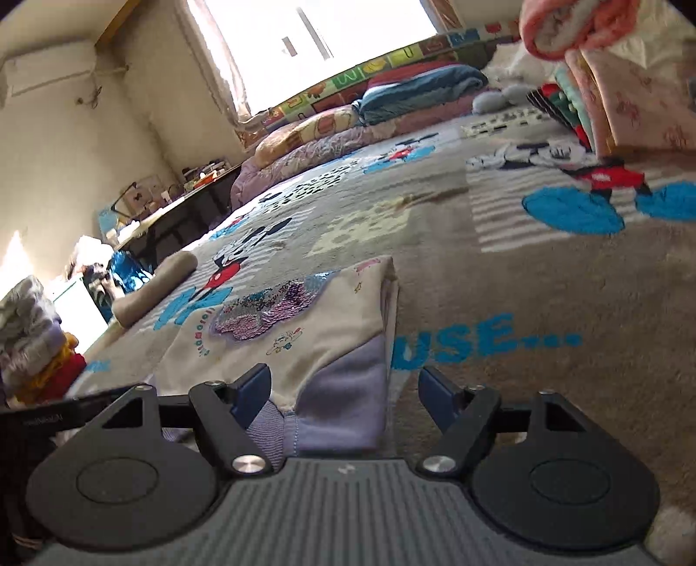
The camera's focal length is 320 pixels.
The depth at the spot at pixel [154, 234] is 143.1 cm.
The range from the camera to the spot at pixel [75, 299] is 109.8 cm.
The camera sees the spot at pixel [558, 129] at a depth of 44.3 cm.
